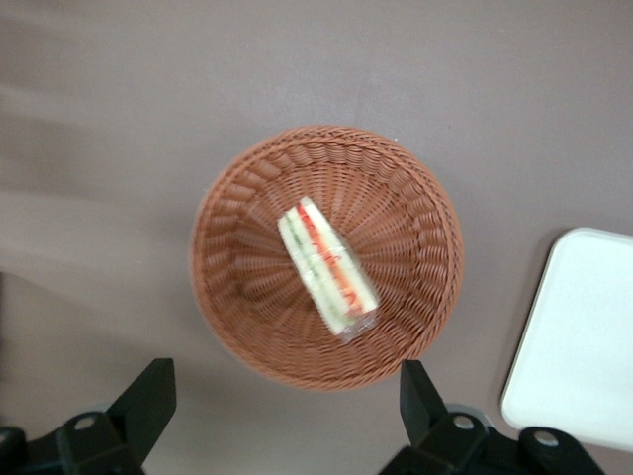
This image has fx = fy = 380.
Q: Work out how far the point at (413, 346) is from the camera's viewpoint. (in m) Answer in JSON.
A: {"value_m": 0.426}
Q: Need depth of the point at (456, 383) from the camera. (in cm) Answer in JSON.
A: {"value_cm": 49.5}
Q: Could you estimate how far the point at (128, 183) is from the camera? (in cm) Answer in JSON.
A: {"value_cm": 45.5}
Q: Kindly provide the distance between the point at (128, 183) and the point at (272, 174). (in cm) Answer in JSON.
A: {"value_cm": 17.8}
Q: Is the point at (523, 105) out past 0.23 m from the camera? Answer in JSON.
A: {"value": true}
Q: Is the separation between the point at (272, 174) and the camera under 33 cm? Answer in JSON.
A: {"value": false}
